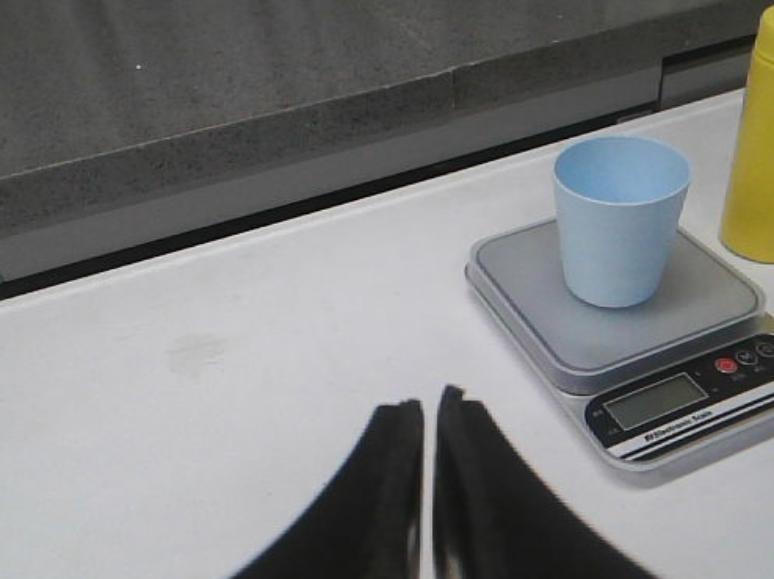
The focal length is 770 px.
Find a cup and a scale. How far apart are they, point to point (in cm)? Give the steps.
Cup: pixel (621, 188), depth ≈ 46.6 cm
Scale: pixel (666, 379), depth ≈ 43.5 cm
Difference across the image ≈ 11.3 cm
Depth difference = 46.6 - 43.5 = 3.1 cm
Straight-line distance = sqrt(difference across the image^2 + depth difference^2) = sqrt(11.3^2 + 3.1^2) = 11.7 cm
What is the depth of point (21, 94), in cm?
64.4
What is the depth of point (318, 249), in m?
0.598
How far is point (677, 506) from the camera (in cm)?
39.3
